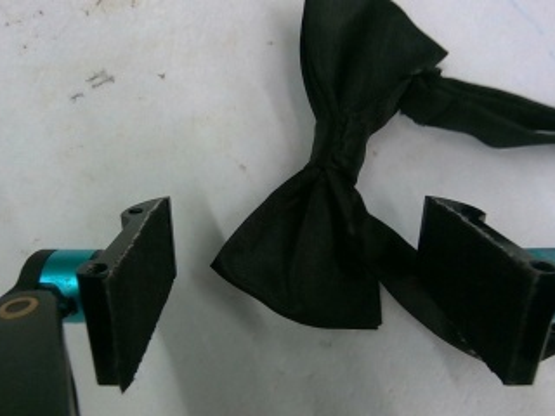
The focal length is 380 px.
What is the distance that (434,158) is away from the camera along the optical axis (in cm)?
12.1

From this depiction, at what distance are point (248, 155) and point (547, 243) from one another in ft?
0.309

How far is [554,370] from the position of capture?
0.105 metres

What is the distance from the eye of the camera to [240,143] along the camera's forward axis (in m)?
0.121

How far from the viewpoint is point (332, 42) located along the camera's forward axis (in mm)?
113

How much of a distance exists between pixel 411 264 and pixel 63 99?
12.0cm

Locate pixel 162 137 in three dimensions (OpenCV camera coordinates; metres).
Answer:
(-0.038, -0.023, 0.120)

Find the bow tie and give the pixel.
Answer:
(332, 215)

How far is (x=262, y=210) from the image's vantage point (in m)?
0.104

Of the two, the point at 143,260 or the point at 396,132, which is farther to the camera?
the point at 396,132

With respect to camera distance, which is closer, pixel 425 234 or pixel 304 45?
pixel 425 234

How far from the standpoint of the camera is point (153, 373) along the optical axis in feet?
0.353

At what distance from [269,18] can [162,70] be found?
0.041 meters

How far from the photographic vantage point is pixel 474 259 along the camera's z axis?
0.242ft

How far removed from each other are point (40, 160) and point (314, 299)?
97mm

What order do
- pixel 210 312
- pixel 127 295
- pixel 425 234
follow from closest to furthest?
1. pixel 127 295
2. pixel 425 234
3. pixel 210 312

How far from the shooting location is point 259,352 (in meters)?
0.109

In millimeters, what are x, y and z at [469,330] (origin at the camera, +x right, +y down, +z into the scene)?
(38, 24, 77)
